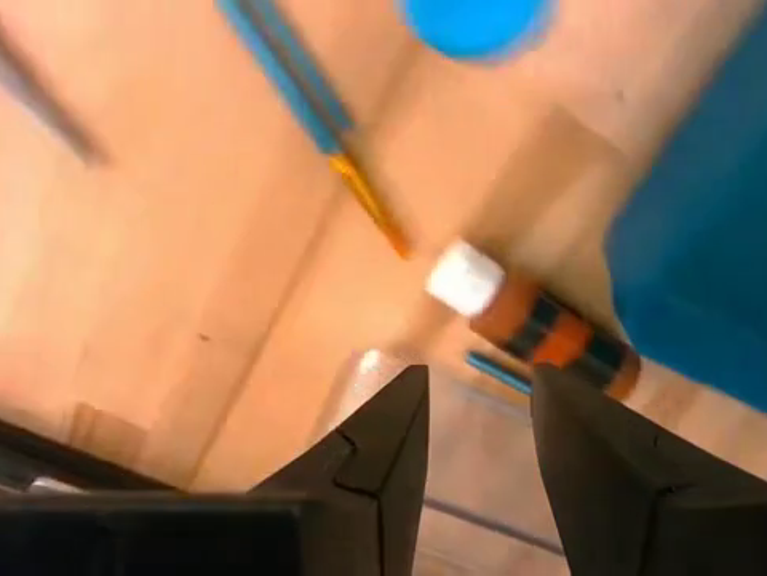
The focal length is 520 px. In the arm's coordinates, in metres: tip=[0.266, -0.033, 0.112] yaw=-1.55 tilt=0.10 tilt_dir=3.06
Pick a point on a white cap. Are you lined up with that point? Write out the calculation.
White cap: at (465, 280)
Spot straight below the gripper: (463, 210)
Offset right in the image ~ 0.001 m
Offset up in the image ~ -0.022 m
Image right, in the arm's axes = (cos(yaw), sin(yaw)) = (cos(-1.55), sin(-1.55)) = (0.021, -1.000)
Image up, in the arm's axes = (-sin(yaw), cos(yaw)) = (1.000, 0.021)
Move = offset right * image right + offset up * image up = 0.001 * (0.021, -1.000) + (-0.022) * (1.000, 0.021) = (-0.022, -0.001) m
New position = tip + move = (0.266, -0.033) + (-0.022, -0.001) = (0.244, -0.034) m
Length of the move = sqrt((-0.022)**2 + (-0.001)**2) = 0.022 m
Lined up (within 0.02 m)? 0.022 >= 0.02, so no
